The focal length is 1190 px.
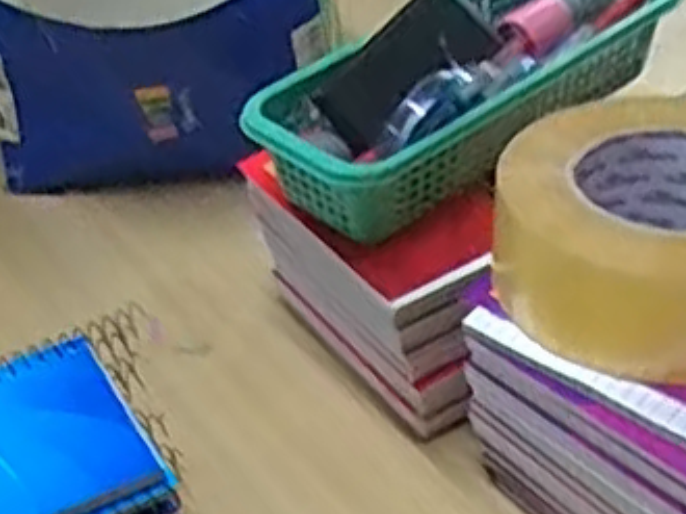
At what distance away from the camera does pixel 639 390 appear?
45.0cm

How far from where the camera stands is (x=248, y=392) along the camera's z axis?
623 mm

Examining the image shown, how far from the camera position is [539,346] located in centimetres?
47.2

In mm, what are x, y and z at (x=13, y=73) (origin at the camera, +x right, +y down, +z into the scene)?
(-193, -107, 695)

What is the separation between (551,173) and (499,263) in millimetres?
47

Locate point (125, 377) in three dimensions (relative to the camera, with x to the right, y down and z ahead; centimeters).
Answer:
(-9.4, 5.2, 51.0)

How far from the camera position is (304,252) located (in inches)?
24.45

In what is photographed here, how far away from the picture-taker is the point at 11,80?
2.295 ft

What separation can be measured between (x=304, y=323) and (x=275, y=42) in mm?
162

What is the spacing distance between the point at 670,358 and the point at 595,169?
10.3 centimetres

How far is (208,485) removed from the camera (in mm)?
555

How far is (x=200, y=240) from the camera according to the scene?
2.382 ft

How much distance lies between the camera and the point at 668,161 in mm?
512

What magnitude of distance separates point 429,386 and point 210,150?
0.256 meters

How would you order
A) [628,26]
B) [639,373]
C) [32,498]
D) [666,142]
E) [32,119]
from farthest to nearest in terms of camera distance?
1. [32,119]
2. [628,26]
3. [666,142]
4. [639,373]
5. [32,498]

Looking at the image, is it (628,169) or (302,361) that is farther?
(302,361)

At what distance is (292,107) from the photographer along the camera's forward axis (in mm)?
558

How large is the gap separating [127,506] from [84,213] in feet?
1.321

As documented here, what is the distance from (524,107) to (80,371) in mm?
234

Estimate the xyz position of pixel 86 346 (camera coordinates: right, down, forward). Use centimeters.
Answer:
(-10.0, 3.5, 45.8)

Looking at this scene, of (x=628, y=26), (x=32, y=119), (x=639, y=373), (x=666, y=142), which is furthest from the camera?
(x=32, y=119)

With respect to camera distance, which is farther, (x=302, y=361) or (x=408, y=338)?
(x=302, y=361)

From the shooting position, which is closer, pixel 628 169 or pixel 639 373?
pixel 639 373
